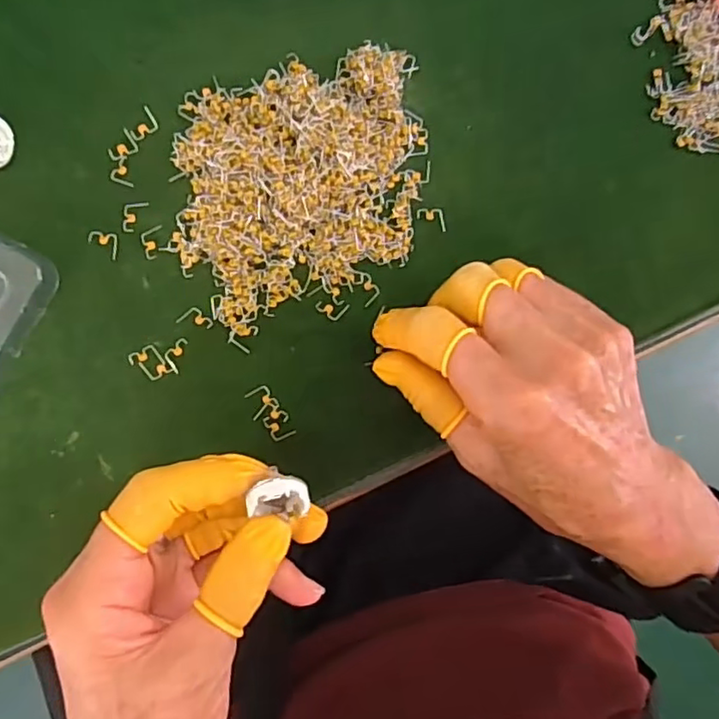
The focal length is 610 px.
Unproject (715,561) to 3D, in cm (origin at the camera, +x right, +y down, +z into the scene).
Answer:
(14.5, 8.1, 26.8)

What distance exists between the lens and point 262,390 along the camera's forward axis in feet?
0.887

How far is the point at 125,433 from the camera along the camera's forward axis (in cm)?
25.9

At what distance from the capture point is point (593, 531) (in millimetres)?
251

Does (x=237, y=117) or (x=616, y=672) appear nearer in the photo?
(x=237, y=117)

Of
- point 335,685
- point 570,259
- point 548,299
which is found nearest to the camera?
point 548,299

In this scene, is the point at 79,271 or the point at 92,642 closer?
the point at 92,642

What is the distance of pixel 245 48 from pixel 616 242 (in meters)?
0.197

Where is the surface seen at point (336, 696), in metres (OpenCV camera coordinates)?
(-0.014, 0.187, 0.354)

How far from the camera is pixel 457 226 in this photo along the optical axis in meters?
0.286

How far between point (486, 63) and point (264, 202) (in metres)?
0.130

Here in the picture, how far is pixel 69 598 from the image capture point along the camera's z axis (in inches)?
7.62

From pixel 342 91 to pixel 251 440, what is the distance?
161 mm

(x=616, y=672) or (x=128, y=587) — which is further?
(x=616, y=672)

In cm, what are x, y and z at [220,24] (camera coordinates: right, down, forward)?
(-6.3, -15.1, 26.2)

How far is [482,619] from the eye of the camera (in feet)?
1.267

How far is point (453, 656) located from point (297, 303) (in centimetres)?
23.8

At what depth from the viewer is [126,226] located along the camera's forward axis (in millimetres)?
256

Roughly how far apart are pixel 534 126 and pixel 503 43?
1.65 inches

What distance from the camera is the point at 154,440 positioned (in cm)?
26.2

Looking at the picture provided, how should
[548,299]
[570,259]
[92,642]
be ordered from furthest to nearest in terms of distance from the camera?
1. [570,259]
2. [548,299]
3. [92,642]

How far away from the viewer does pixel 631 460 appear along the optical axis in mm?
247

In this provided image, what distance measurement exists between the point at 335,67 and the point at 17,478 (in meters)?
0.227
